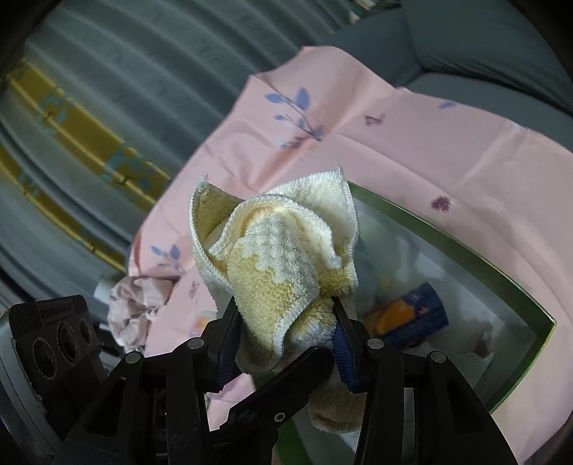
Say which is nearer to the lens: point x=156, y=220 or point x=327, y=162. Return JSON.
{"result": "point x=327, y=162"}
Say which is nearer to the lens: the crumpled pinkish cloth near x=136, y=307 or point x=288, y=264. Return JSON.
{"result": "point x=288, y=264"}
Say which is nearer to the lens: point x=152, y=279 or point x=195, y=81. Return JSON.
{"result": "point x=152, y=279"}
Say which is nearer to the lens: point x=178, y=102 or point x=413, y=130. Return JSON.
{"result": "point x=413, y=130"}
